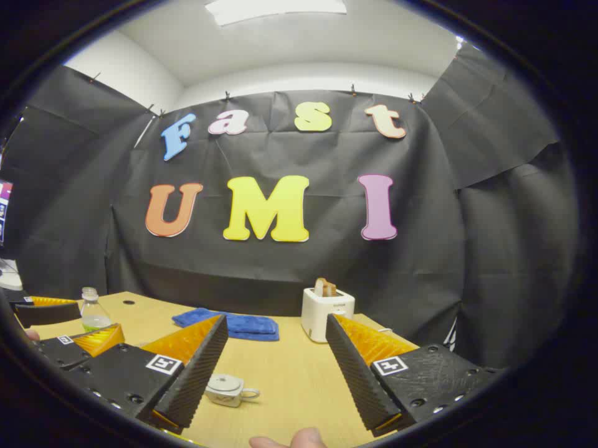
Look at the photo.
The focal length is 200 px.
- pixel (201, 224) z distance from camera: 81 centimetres
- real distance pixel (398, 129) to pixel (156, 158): 140 centimetres
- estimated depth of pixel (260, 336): 51 centimetres
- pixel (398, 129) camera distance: 86 centimetres
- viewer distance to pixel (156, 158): 90 centimetres
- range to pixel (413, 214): 76 centimetres
